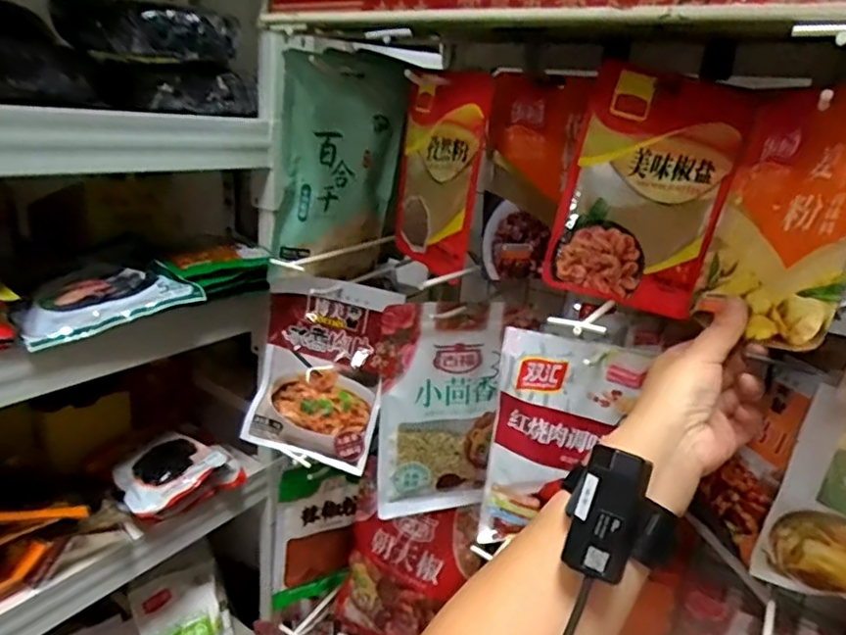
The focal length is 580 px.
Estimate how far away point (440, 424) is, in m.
0.562
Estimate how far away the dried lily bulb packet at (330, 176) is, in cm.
60.6
